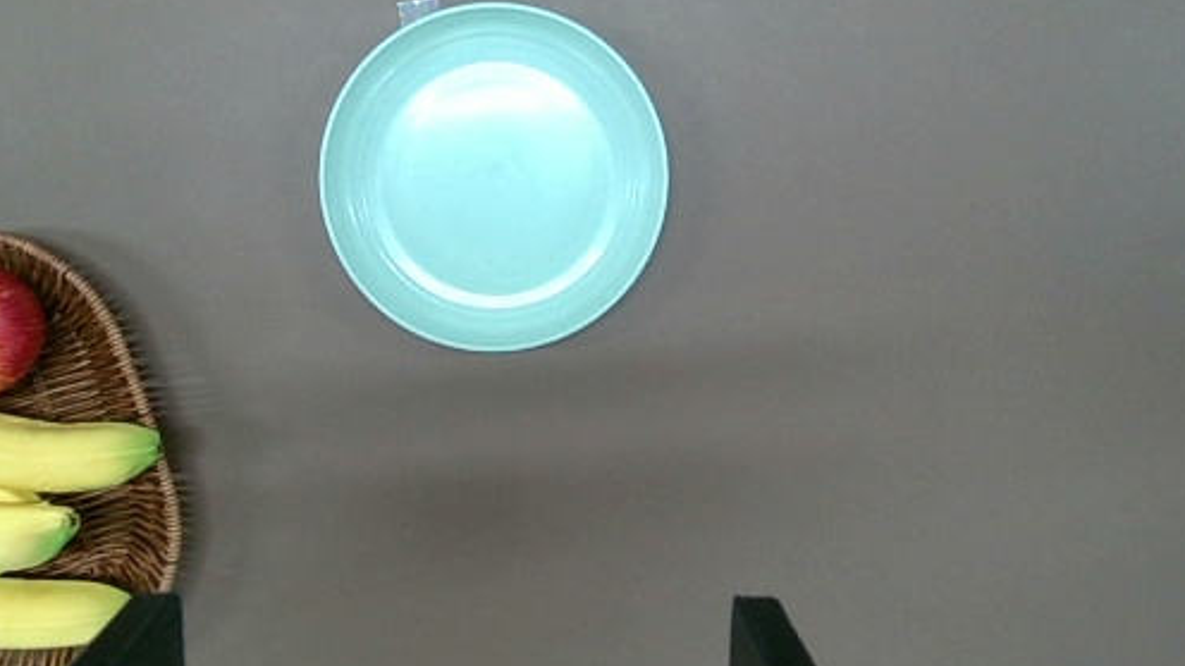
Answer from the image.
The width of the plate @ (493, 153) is 19.8 centimetres.
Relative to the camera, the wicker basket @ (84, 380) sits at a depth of 55.3 centimetres.
